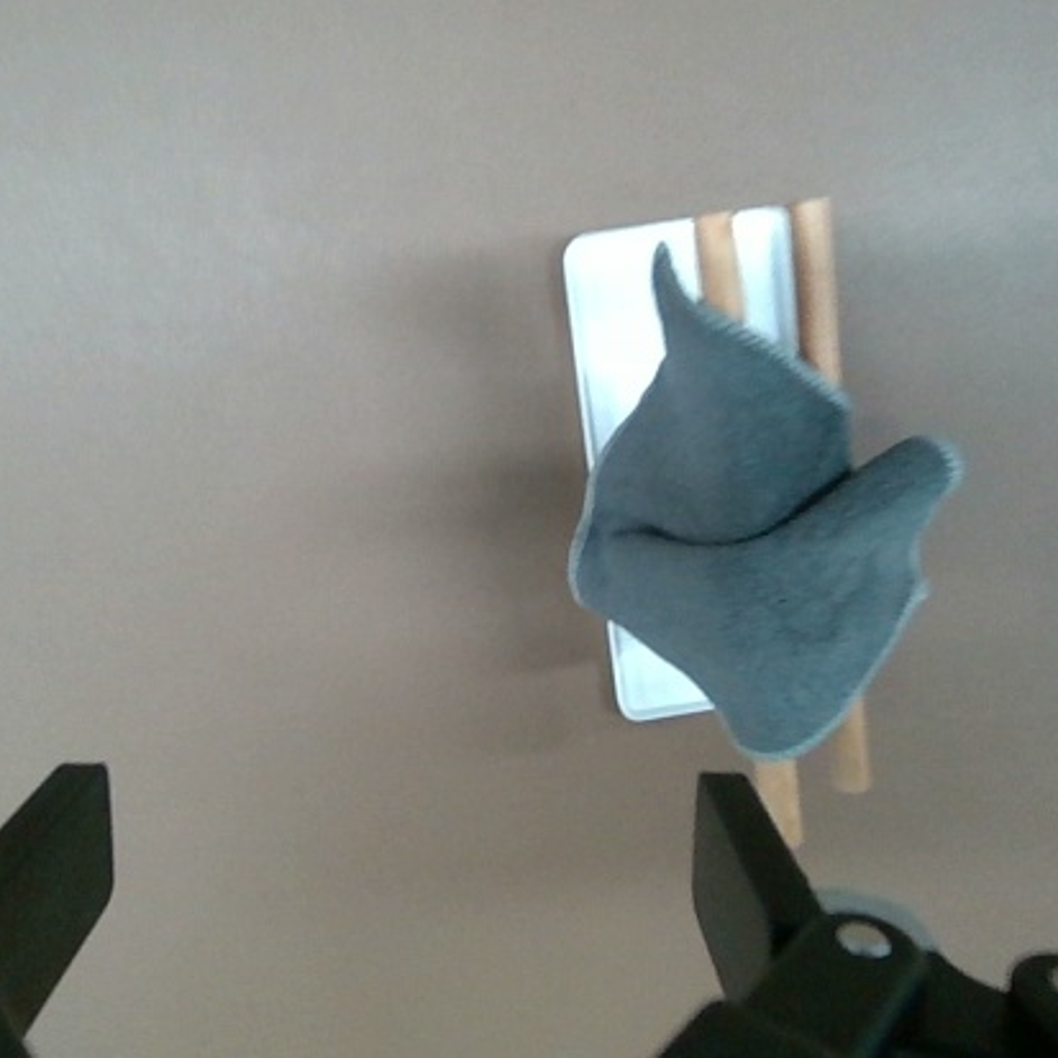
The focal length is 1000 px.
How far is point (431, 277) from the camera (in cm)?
46.3
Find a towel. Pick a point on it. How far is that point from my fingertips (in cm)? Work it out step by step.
Where the fingertips would meet: at (406, 829), depth ≈ 16.4 cm
Towel: at (736, 544), depth ≈ 35.6 cm
Forward = object depth − fingertip depth = 35.6 − 16.4 = 19.2 cm
Right of the fingertips ≈ 10.6 cm
Down from the fingertips ≈ -3.0 cm
Distance = √(forward² + right² + down²) = √(19.2² + 10.6² + (-3.0)²) = 22.1 cm
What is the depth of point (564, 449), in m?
0.481
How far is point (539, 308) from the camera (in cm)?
46.8
